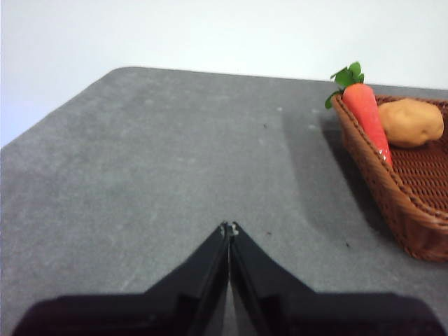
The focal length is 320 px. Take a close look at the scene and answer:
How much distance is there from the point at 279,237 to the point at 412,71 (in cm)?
62.8

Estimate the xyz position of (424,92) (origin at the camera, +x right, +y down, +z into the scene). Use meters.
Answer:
(0.432, -0.168, 0.707)

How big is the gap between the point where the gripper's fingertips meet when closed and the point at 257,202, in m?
0.21

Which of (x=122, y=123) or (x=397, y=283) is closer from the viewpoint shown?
(x=397, y=283)

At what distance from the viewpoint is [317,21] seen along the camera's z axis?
0.67 meters

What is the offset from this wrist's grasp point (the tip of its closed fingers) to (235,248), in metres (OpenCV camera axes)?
(0.002, 0.000, -0.027)

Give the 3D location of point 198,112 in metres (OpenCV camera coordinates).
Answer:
(-0.052, -0.093, 0.532)

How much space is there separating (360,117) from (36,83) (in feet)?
2.38

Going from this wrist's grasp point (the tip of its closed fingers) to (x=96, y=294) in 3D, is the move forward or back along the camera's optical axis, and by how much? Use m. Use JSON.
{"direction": "forward", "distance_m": 0.103}

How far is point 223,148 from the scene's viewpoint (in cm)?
43.2

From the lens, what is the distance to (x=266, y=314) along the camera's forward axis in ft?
0.22

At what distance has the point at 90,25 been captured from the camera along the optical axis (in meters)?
0.69

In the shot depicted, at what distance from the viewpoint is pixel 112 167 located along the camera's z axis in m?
0.38

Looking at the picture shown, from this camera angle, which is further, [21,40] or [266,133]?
[21,40]

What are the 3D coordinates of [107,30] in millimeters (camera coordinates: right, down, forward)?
(-264, -300, 693)

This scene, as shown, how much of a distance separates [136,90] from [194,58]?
0.567ft

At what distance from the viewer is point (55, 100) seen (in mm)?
773

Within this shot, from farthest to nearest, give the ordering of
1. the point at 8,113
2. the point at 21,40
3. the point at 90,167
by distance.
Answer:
the point at 8,113
the point at 21,40
the point at 90,167

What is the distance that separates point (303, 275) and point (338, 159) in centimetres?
20.7

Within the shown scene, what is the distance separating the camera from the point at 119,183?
1.151ft

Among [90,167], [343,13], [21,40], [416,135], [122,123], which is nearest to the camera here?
[90,167]

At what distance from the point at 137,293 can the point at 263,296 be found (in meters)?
0.19

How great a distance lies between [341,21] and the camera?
0.67 meters

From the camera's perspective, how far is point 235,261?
0.10 metres

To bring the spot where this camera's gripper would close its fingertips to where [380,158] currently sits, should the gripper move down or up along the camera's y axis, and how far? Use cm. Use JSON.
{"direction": "up", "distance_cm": 3.6}

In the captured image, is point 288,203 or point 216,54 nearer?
point 288,203

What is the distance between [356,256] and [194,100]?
0.40 m
